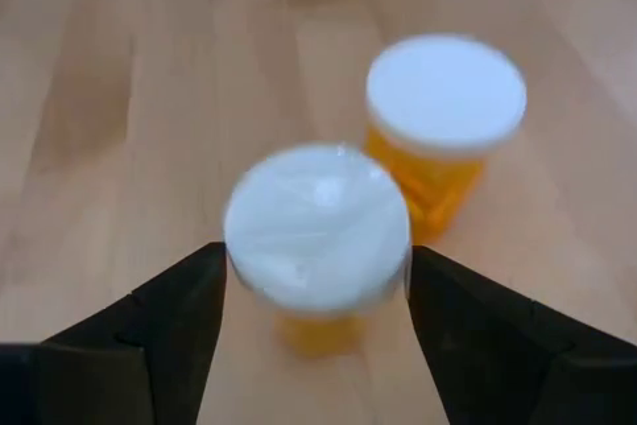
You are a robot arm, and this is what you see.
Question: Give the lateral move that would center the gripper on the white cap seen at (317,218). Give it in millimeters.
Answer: That's 1 mm to the left.

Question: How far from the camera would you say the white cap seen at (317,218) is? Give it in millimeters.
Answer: Around 99 mm.

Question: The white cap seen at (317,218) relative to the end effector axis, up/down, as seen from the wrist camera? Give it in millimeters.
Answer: Looks like 16 mm up.

